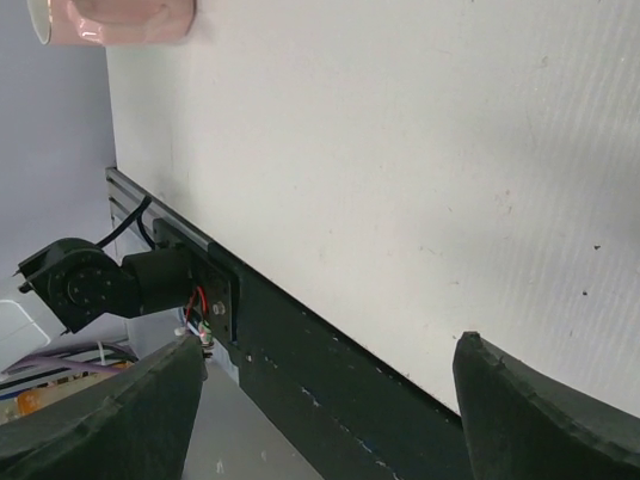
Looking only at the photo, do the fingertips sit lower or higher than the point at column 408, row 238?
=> In the photo, the fingertips appear lower than the point at column 408, row 238.
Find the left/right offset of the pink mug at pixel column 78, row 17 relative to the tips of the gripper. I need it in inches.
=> My estimate is 7.0 inches left.
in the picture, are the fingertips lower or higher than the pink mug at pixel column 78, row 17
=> In the picture, the fingertips appear lower than the pink mug at pixel column 78, row 17.
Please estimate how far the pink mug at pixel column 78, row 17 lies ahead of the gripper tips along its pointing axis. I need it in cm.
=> 28.9 centimeters ahead.
